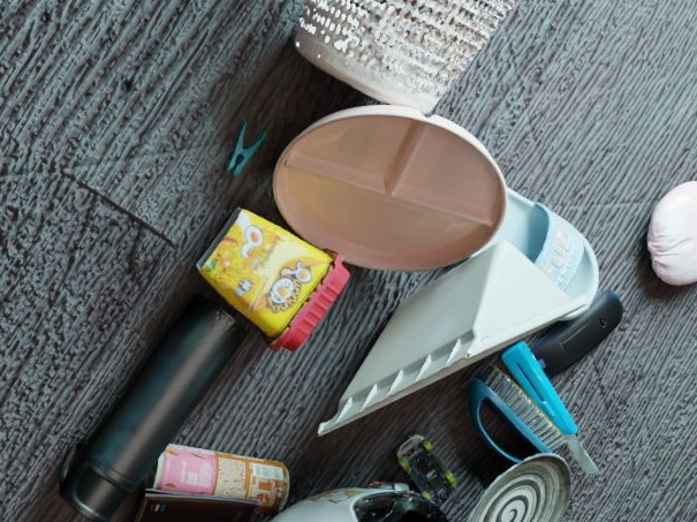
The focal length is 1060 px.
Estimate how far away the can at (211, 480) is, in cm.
111.4
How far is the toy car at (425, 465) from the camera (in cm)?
119.5
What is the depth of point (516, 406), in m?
1.175
